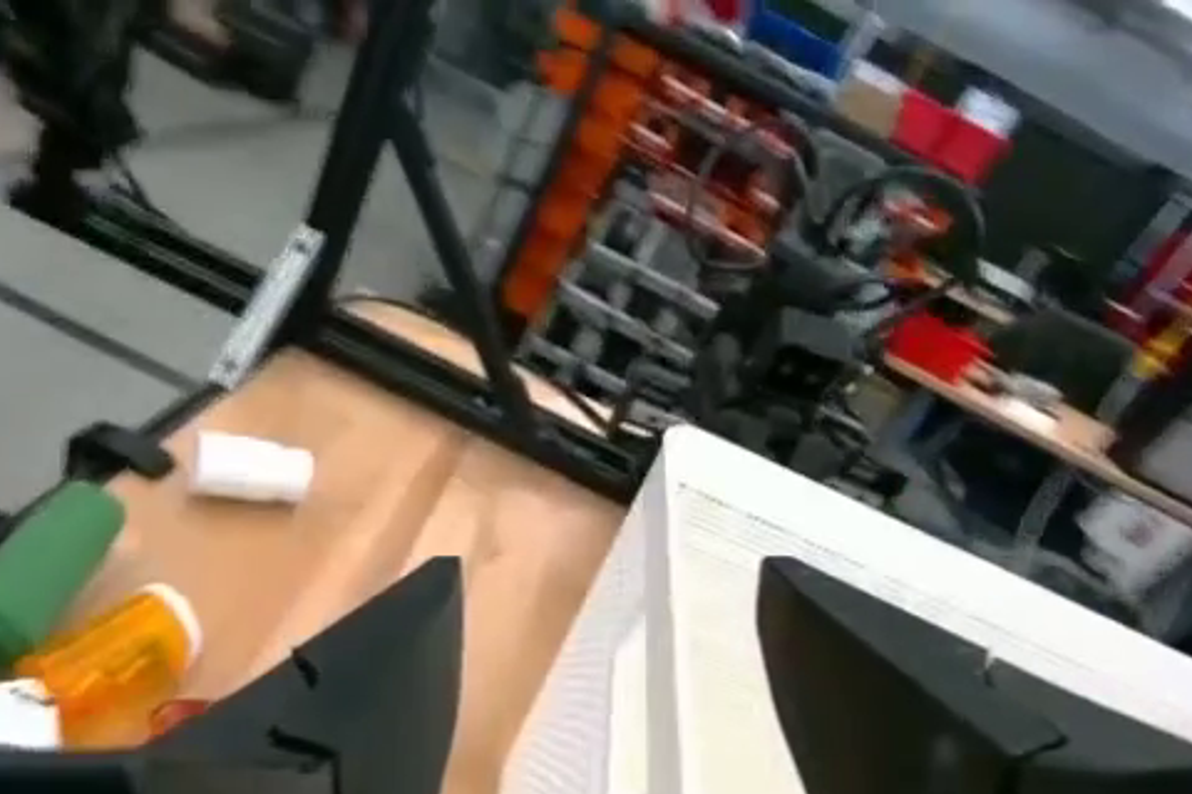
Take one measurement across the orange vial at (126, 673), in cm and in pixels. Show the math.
True size ≈ 5.2 cm
Edges: (92, 620), (151, 712)
Apparent size = √((151 − 92)² + (712 − 620)²) = 109 px
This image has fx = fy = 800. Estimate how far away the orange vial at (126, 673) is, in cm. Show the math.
Depth = focal length × true size ÷ apparent size = 800 × 5.2 ÷ 109 = 38.2 cm
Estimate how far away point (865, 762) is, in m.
0.076
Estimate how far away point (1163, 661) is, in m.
0.382
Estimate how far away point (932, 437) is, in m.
2.576
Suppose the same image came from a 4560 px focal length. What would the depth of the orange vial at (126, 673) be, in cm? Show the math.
Depth = focal length × true size ÷ apparent size = 4560 × 5.2 ÷ 109 = 217.5 cm
